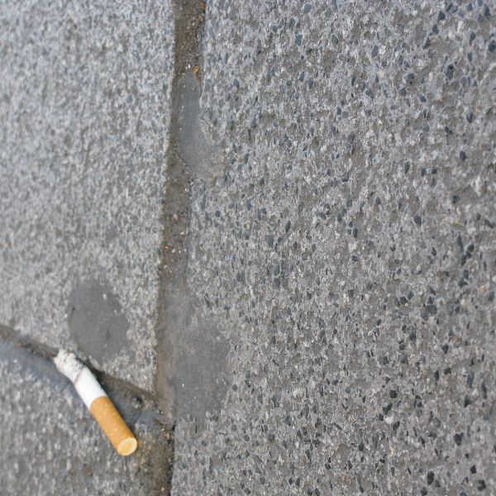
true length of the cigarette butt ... 4.5 centimetres
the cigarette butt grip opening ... 0.8 centimetres
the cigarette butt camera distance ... 40.0 centimetres
